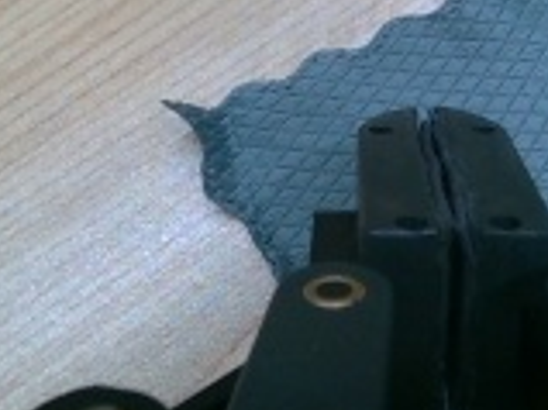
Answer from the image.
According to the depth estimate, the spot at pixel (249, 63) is 12.5 centimetres from the camera.
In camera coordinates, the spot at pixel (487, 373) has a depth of 7.6 centimetres.
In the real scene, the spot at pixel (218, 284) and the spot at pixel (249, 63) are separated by 3.7 centimetres, point to point.
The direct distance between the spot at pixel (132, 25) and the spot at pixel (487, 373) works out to 8.6 centimetres.
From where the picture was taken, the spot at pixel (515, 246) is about 7.2 centimetres away.
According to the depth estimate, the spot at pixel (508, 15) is 11.8 centimetres from the camera.
